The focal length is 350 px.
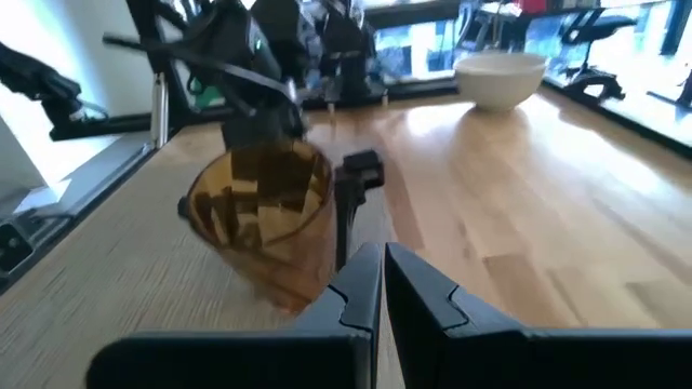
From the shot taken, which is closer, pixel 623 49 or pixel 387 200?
pixel 387 200

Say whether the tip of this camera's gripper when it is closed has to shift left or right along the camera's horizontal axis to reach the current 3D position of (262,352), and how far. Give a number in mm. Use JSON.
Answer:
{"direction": "left", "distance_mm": 19}

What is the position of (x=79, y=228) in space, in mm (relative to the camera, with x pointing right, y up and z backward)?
(-334, -41, -426)

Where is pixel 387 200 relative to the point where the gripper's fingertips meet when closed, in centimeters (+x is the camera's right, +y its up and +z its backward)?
(3.1, 1.3, -29.1)

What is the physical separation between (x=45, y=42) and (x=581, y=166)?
357.1 centimetres

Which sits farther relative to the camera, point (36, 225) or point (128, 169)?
point (128, 169)

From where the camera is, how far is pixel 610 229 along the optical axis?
0.316 m

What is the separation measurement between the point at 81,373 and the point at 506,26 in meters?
2.972

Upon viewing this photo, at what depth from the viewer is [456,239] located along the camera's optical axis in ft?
1.077

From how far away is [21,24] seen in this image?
2.478m

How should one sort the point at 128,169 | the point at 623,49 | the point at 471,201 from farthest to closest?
the point at 623,49 > the point at 128,169 > the point at 471,201

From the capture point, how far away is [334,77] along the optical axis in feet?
2.361

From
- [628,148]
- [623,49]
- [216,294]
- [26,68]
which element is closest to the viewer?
[216,294]

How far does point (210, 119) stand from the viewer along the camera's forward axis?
2.454 ft

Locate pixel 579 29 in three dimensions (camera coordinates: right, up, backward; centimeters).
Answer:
(182.2, 132.7, -278.2)

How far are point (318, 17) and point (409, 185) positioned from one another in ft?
1.211

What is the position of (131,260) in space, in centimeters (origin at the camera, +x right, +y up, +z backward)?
(-22.6, -6.7, -35.7)

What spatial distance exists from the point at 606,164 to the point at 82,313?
56.5 centimetres

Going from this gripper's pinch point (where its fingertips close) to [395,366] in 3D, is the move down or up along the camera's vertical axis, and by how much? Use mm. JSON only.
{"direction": "down", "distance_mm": 92}

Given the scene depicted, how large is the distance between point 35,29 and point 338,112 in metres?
3.131

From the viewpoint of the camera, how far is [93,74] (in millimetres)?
2973

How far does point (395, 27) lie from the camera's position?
1.063 meters

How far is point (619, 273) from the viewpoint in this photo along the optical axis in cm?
27.1

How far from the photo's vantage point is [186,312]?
288mm

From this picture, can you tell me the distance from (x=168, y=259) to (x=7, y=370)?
0.437 feet

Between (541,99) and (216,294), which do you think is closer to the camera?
(216,294)

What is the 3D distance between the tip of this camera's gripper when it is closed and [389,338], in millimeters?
157
